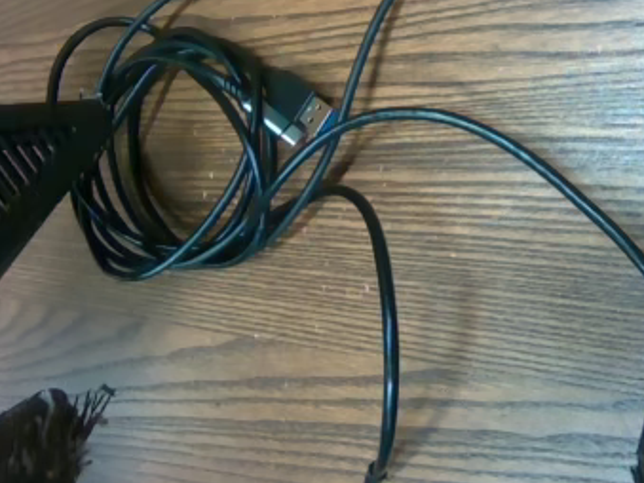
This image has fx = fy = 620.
1. Which is farther away in this picture, the surface at x=263, y=343 or the surface at x=27, y=63?
surface at x=27, y=63
2. Can you tell if the surface at x=211, y=478 is more than 40 cm away from the camera? Return a boolean.
false
3. Which is at a greater distance from the camera, the surface at x=196, y=61 or the surface at x=523, y=377?
surface at x=196, y=61
4. How far is the surface at x=481, y=297 from the surface at x=403, y=14 in cm? Roughly is fine. Number only.
11
